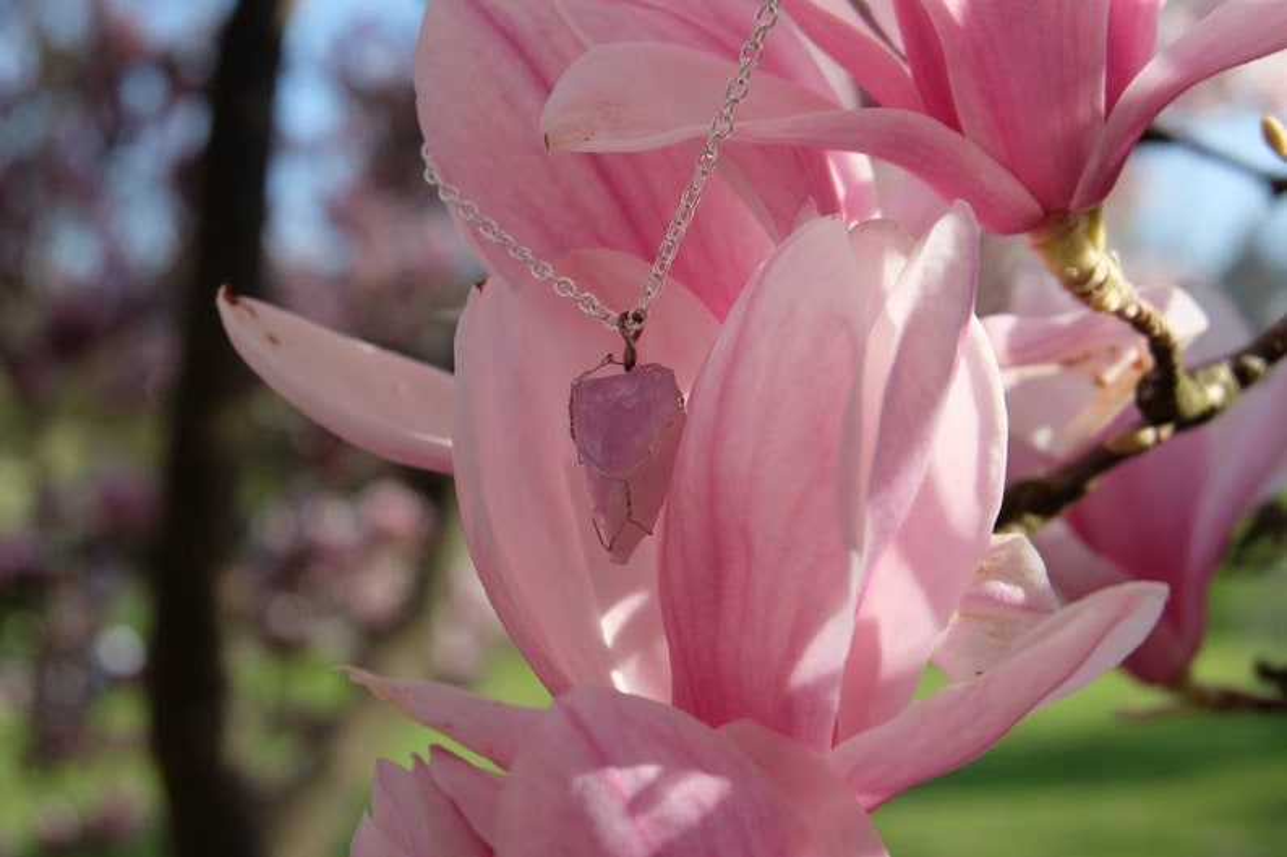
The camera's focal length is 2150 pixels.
The crystal pendant at x=626, y=447 is approximately 0.014m in width.
The vector from the crystal pendant at x=626, y=447 to the pink petal at x=769, y=501 has a length of 0.023m.
The object referred to as the magnolia flower at x=752, y=499 is roughly 0.125m long.
From the viewpoint of this photo, the crystal pendant at x=626, y=447 is 0.280m away.
The object referred to as the crystal pendant at x=626, y=447 is roughly 0.026m long.
